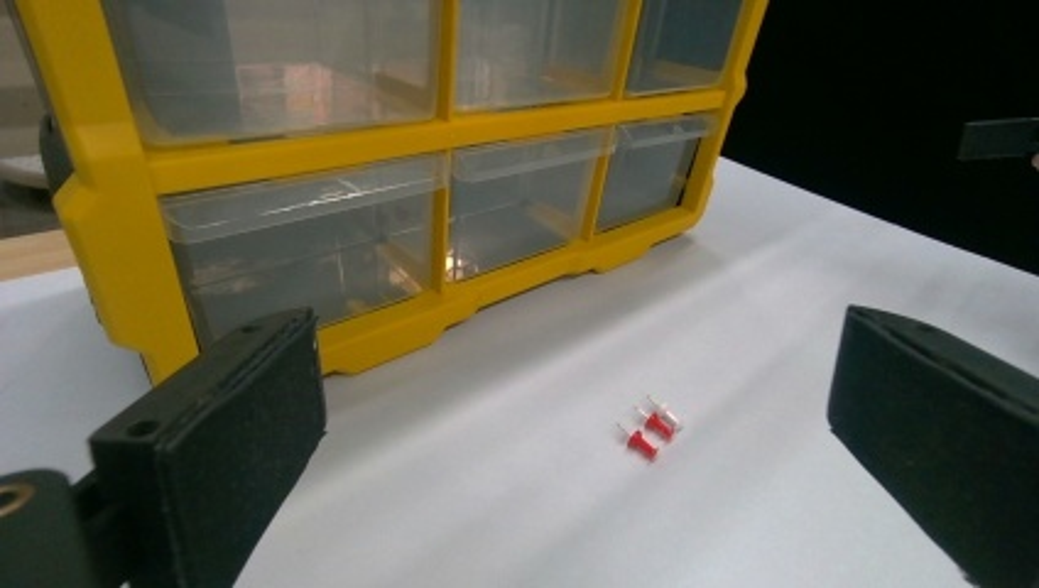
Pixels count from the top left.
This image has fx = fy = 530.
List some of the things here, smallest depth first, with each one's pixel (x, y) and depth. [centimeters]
1. yellow storage drawer cabinet: [393, 170]; 23.1 cm
2. red push pin: [638, 442]; 25.4 cm
3. red push pin: [657, 425]; 26.4 cm

